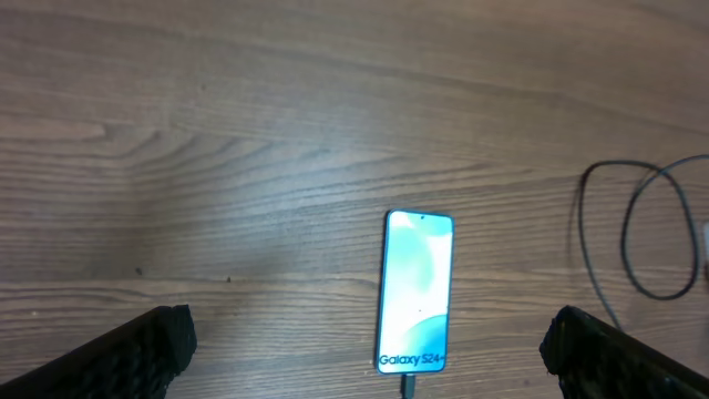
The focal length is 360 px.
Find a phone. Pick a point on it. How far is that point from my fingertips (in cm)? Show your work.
Where the fingertips would meet: pixel (351, 327), depth ≈ 9.5 cm
Phone: pixel (412, 343), depth ≈ 35.0 cm
Ahead = object depth - fingertip depth = 35.0 - 9.5 = 25.5 cm
Right of the fingertips ≈ 5.7 cm
Down from the fingertips ≈ 10.5 cm
Straight-line distance = √(ahead² + right² + down²) = √(25.5² + 5.7² + 10.5²) = 28.2 cm
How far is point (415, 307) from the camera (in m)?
0.354
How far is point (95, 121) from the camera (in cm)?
28.1
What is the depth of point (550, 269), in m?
0.426
